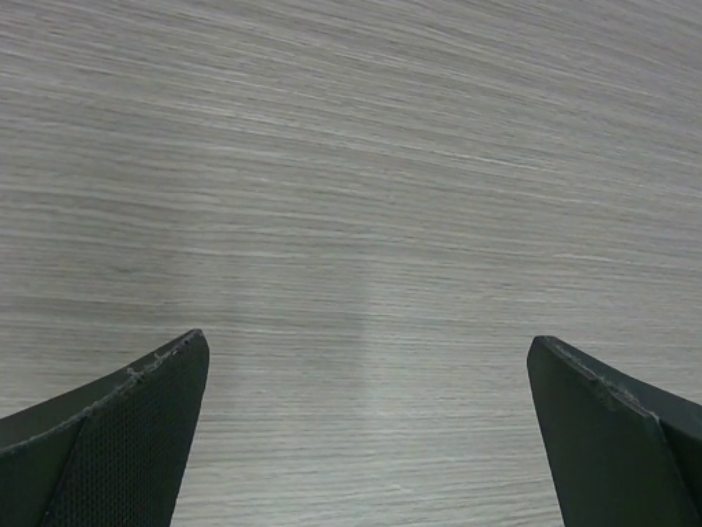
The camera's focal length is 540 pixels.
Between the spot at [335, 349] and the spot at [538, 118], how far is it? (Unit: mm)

191

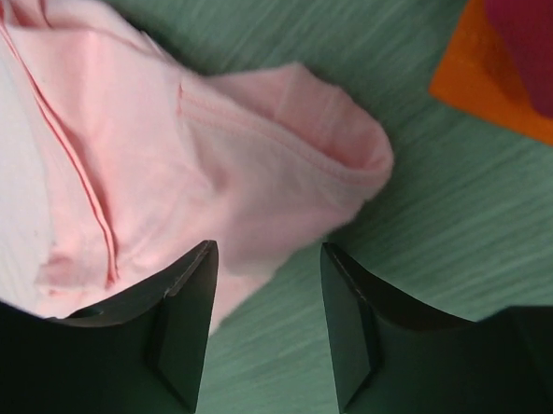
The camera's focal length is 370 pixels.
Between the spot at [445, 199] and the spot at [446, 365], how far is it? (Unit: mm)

87

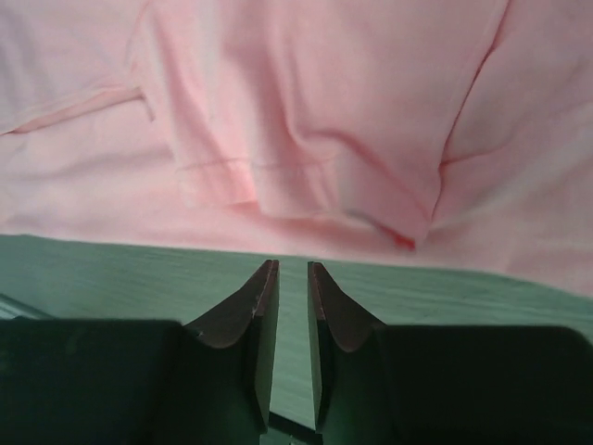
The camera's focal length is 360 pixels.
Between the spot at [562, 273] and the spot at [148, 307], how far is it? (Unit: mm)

308

